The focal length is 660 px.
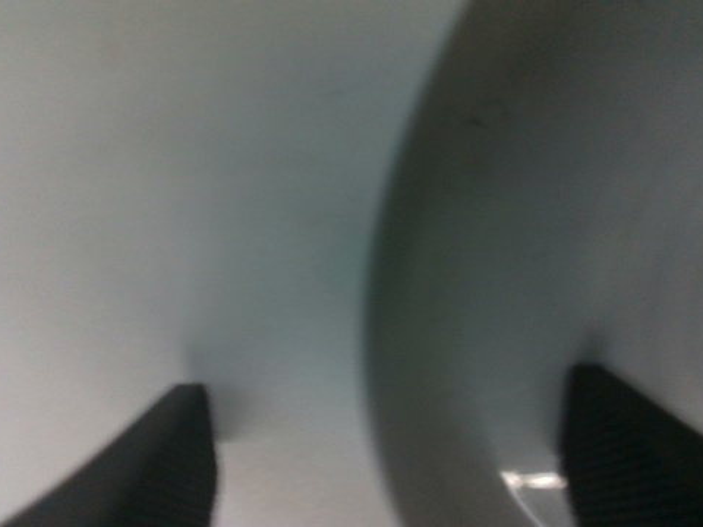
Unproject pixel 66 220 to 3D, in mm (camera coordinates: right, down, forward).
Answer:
(-46, -7, 108)

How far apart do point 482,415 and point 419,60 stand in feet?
0.204

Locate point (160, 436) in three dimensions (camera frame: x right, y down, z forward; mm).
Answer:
(-27, 25, 96)

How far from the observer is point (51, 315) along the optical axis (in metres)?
0.114

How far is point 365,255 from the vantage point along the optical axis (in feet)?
0.355

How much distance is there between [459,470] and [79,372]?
0.071 metres

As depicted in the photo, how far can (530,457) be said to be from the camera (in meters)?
0.121

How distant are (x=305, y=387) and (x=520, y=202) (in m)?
0.049

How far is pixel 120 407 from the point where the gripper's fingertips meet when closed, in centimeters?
4.7

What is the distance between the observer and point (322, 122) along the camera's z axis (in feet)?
0.331

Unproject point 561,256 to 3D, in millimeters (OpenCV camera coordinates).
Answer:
(34, -1, 107)

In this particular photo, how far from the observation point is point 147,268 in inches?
4.35

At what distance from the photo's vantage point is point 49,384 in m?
0.119

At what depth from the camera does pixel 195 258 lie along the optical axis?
0.109 metres

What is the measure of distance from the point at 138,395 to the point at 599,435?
0.078 m

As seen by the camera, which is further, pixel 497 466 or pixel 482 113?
pixel 497 466

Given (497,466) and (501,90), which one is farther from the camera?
(497,466)

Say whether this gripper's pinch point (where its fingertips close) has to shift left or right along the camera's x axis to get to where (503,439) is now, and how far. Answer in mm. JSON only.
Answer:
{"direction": "right", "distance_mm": 22}

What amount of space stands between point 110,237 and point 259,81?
0.117 ft

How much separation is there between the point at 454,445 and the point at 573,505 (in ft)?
0.073

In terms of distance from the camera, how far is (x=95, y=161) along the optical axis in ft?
0.342

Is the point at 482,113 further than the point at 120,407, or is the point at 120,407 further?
the point at 120,407

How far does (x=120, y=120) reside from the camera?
102 millimetres

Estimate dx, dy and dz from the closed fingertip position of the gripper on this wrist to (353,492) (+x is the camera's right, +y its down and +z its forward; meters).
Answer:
(-0.005, 0.012, 0.006)
